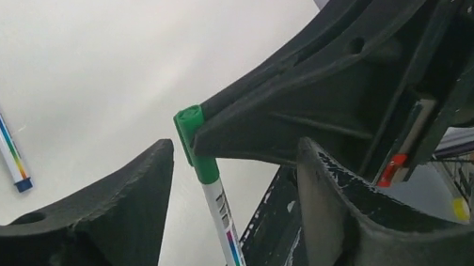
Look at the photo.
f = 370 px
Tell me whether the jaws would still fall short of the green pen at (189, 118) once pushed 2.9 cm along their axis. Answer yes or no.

no

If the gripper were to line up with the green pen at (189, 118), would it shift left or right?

left

